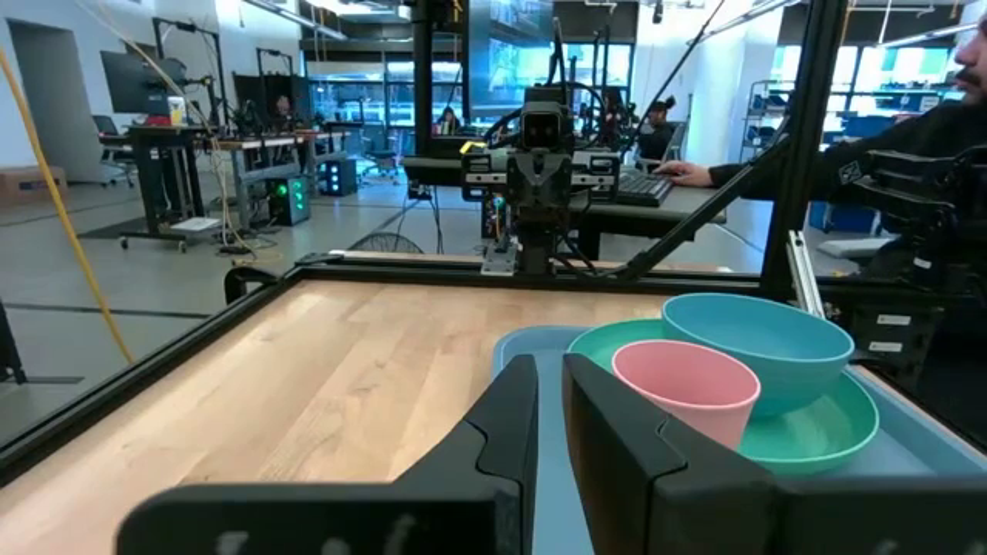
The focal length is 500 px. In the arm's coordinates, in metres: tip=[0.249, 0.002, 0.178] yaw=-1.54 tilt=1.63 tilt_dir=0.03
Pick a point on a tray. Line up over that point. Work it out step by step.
Tray: pixel (910, 449)
Spot straight below the gripper: below the image
Error right in the image ≈ 0.318 m
Error up in the image ≈ 0.236 m
Image right, in the arm's axes = (cos(yaw), sin(yaw)) = (cos(-1.54), sin(-1.54)) = (0.031, -1.000)
Image up, in the arm's axes = (-sin(yaw), cos(yaw)) = (1.000, 0.031)
Move = error right × image right + error up × image up = 0.318 × (0.031, -1.000) + 0.236 × (1.000, 0.031) = (0.246, -0.311) m
Target = tip + move = (0.249, 0.002) + (0.246, -0.311) = (0.495, -0.309) m
Length of the move = √(0.246² + (-0.311)²) = 0.397 m
Lined up before moving (within 0.02 m)? 0.397 ≥ 0.02, so no
